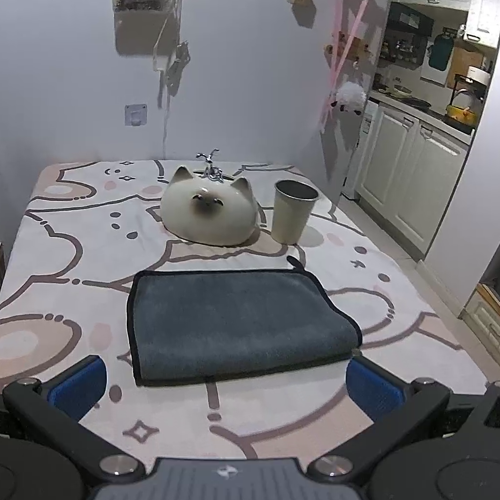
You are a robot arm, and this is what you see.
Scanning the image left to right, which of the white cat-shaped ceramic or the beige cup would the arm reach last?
The beige cup
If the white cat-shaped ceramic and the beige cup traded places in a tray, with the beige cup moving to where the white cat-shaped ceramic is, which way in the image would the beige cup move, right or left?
Left
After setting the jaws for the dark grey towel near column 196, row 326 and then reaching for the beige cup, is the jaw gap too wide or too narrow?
Too wide
